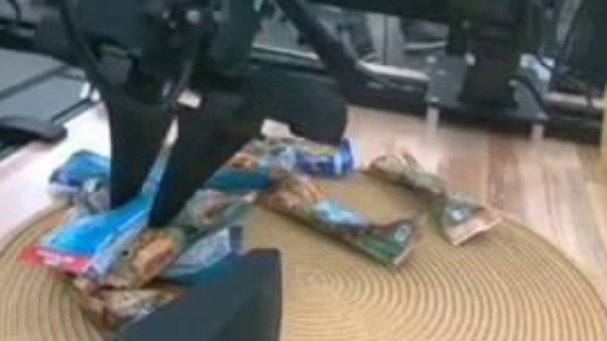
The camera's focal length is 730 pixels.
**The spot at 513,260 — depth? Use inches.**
Around 19.1 in.

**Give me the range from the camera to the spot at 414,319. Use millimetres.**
Looks like 417 mm.

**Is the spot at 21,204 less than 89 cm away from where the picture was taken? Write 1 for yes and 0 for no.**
1

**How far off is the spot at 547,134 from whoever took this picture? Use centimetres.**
Maybe 72.4 cm.

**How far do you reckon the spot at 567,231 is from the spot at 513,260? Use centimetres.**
The distance is about 8.2 cm.

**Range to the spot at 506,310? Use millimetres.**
432 mm, roughly.

